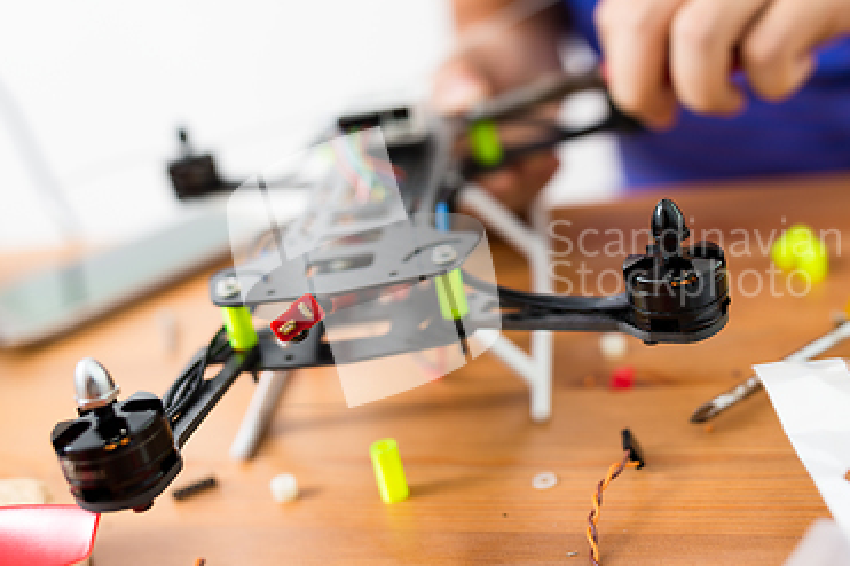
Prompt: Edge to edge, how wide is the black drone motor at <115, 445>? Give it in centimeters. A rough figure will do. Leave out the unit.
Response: 3

